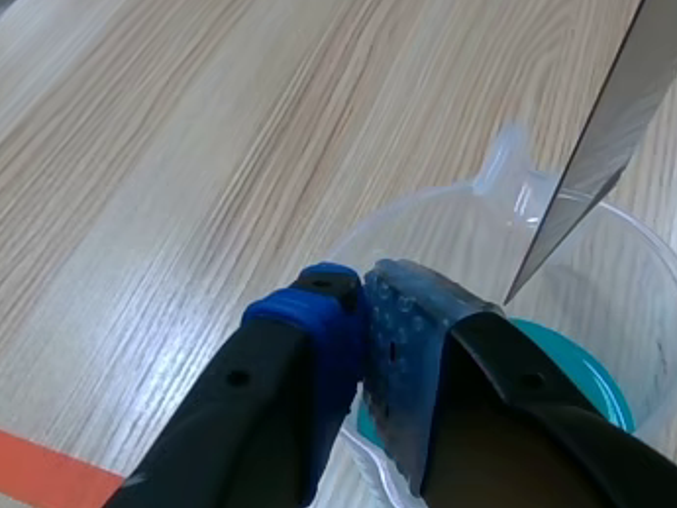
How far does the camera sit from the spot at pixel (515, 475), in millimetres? Maybe 86 millimetres.
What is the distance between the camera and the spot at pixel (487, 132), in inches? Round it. About 14 inches.
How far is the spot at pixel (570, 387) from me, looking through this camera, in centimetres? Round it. The camera is 9 centimetres from the spot at pixel (570, 387).
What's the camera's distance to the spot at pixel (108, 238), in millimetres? The camera is 340 millimetres from the spot at pixel (108, 238).
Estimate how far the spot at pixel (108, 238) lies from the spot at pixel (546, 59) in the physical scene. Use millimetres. Around 226 millimetres, point to point.
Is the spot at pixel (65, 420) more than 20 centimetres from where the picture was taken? yes
